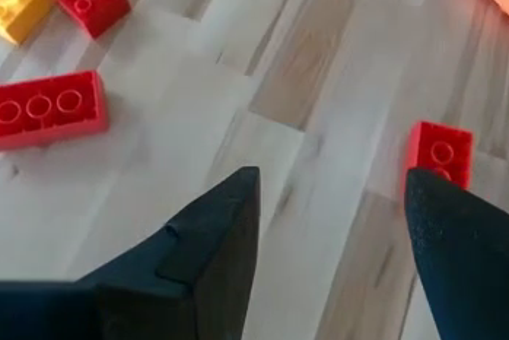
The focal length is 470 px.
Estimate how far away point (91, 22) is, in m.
0.290
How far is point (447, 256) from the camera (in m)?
0.085
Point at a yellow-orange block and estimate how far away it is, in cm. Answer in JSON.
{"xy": [8, 5], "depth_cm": 28.4}
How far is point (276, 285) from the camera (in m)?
0.258
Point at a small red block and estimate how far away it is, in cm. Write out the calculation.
Location: (438, 142)
Edges: (407, 144), (471, 160)
Size in the image = √((471 − 407)² + (160 − 144)²) = 66 px
Physical size ≈ 3.7 cm
Depth = focal length × physical size ÷ size in the image = 470 × 3.7 ÷ 66 = 26.3 cm
